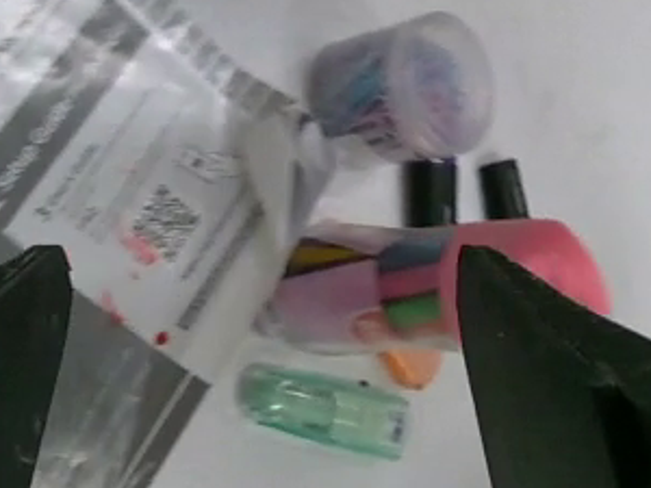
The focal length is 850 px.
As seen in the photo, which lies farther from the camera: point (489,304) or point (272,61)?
point (272,61)
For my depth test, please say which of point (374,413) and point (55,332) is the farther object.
point (374,413)
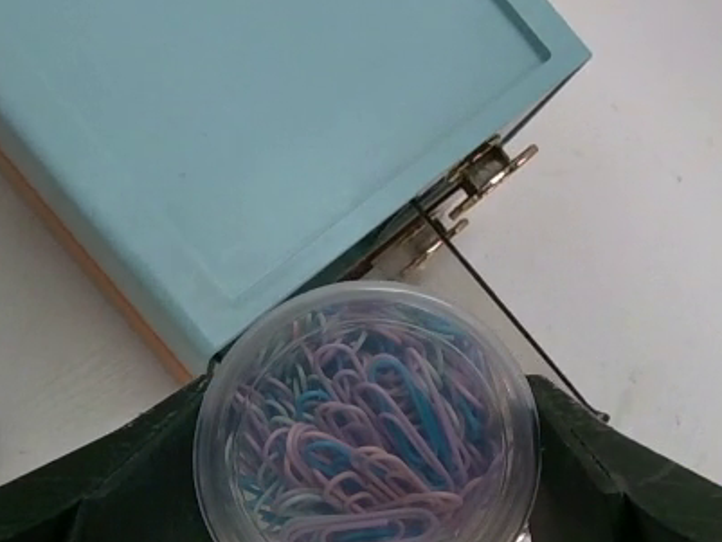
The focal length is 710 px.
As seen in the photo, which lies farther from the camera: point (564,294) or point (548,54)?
point (564,294)
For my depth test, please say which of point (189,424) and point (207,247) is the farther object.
point (207,247)
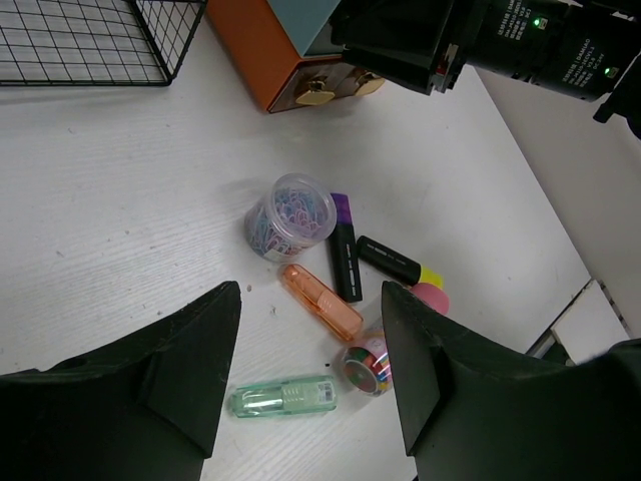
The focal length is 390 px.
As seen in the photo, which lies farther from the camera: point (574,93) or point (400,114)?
point (400,114)
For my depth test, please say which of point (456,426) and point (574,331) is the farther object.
point (574,331)
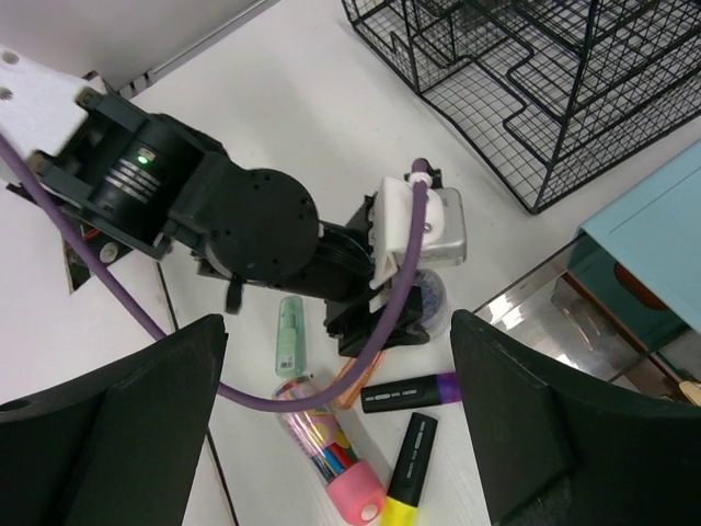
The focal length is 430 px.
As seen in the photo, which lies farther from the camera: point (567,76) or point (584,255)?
point (567,76)
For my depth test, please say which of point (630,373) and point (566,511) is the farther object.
point (630,373)
